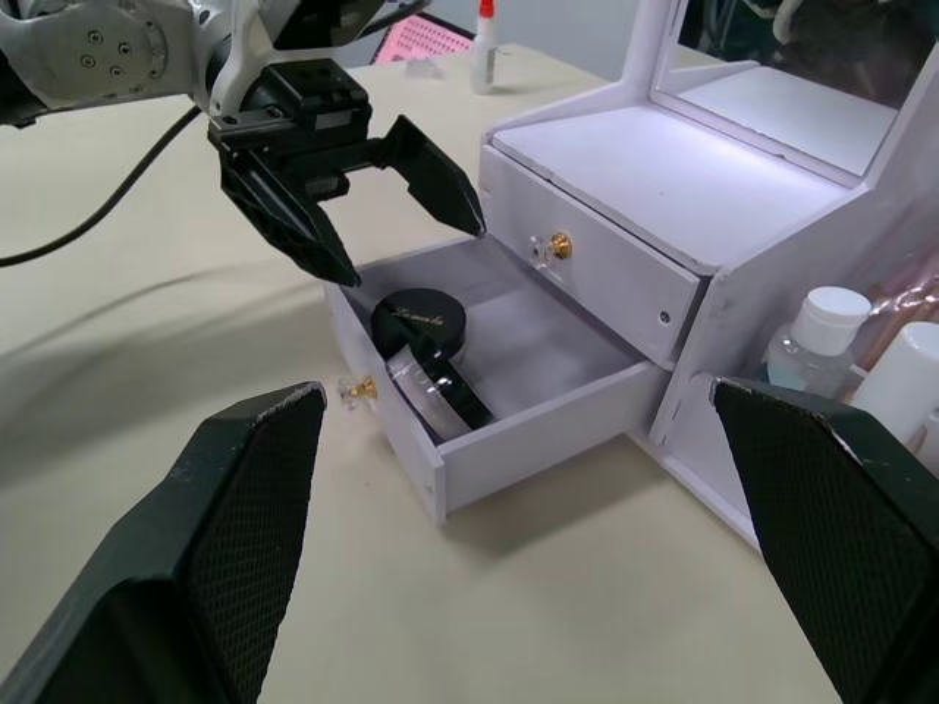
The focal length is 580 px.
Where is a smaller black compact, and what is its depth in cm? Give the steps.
Position in the image: (413, 314)
Edges: (371, 325), (465, 323)
Size in pixels = sqrt((465 - 371)**2 + (325 - 323)**2) = 94 px
True size ~ 5.1 cm
Depth = focal length * true size / size in pixels = 580 * 5.1 / 94 = 31.5 cm
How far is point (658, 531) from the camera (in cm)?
28.1
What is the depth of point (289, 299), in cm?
39.1
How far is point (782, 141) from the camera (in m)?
0.324
